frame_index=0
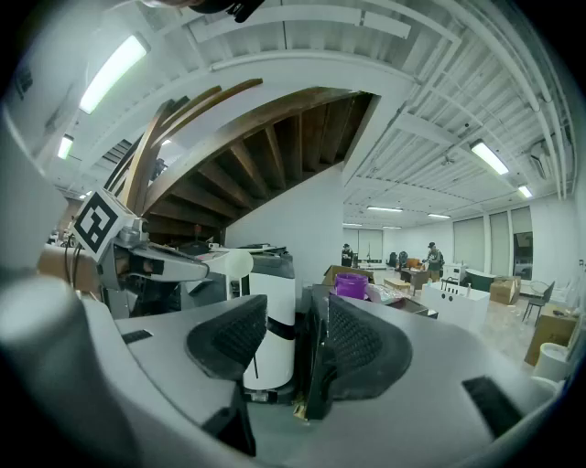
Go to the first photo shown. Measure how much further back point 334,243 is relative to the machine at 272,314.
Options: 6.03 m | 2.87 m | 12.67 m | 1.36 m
1.36 m
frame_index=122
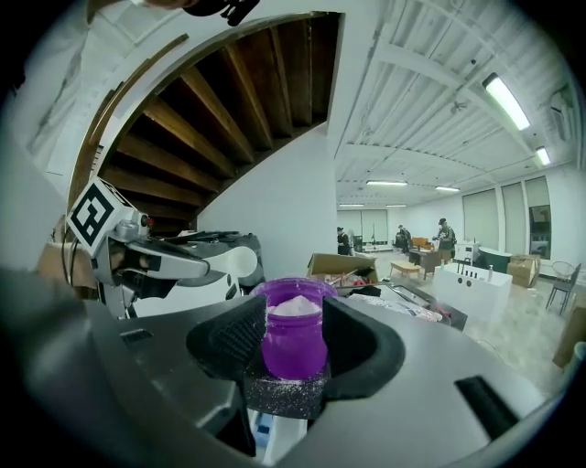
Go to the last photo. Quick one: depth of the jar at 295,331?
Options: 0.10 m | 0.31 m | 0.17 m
0.17 m
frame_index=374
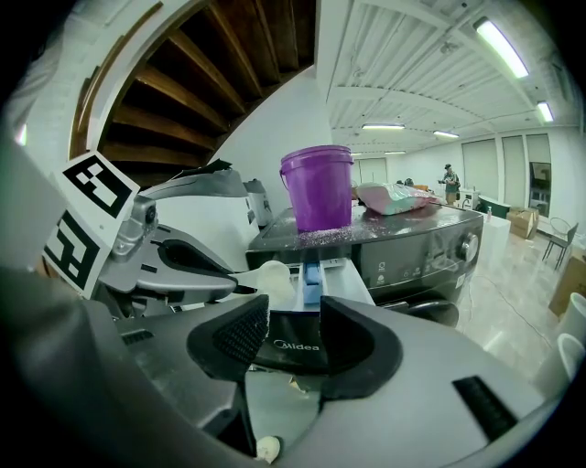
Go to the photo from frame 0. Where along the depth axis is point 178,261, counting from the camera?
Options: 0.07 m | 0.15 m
0.15 m
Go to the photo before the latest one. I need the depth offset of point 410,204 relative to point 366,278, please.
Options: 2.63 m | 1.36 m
2.63 m
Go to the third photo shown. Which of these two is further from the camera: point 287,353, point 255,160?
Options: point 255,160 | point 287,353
point 255,160
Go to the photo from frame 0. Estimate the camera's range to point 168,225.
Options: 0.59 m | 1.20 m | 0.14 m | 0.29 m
1.20 m
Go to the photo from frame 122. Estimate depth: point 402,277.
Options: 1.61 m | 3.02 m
3.02 m
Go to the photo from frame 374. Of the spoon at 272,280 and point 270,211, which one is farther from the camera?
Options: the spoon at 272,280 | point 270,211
point 270,211
